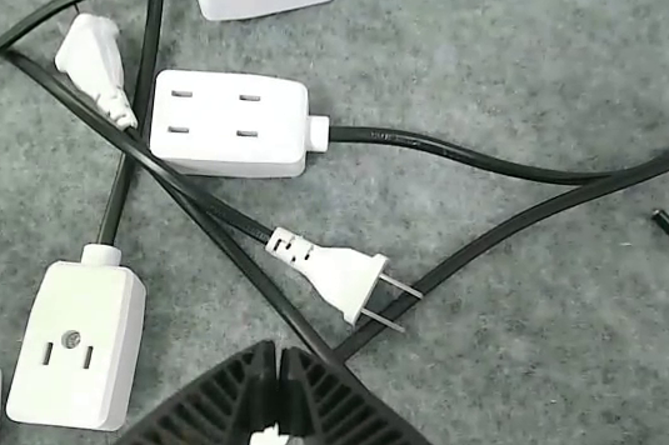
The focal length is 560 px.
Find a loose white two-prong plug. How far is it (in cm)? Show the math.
Position in the image: (337, 273)
Endpoints: (321, 297), (361, 253)
Apparent size = √((361 − 321)² + (297 − 253)²) = 59 px
Real size ≈ 1.9 cm
Distance from the camera = focal length × real size ÷ apparent size = 560 × 1.9 ÷ 59 = 18.0 cm
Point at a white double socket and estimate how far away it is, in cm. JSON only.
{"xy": [231, 123], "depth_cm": 18.1}
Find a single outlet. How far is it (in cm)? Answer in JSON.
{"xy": [76, 344], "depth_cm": 17.1}
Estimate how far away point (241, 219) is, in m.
0.19
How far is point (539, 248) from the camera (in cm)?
19.2
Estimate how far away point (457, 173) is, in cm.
19.7
